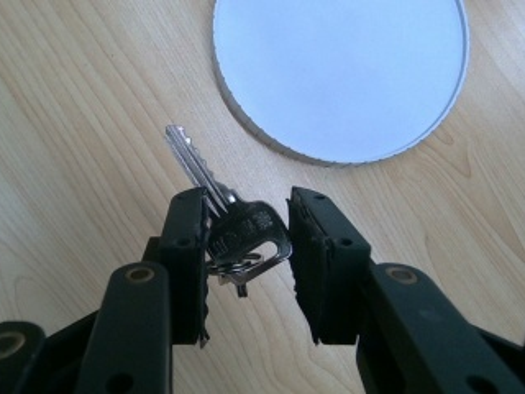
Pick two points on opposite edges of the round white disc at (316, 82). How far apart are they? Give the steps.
Real size ≈ 16.1 cm
Opposite edges: (220, 82), (461, 82)
Size in pixels = 461 − 220 = 241 px
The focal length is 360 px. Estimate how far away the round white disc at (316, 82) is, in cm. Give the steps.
Depth = focal length × real size ÷ size in pixels = 360 × 16.1 ÷ 241 = 24.0 cm
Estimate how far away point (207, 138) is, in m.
0.231
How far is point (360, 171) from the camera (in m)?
0.236
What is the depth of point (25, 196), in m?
0.221
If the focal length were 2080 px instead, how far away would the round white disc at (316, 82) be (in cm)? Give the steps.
Depth = focal length × real size ÷ size in pixels = 2080 × 16.1 ÷ 241 = 139.0 cm
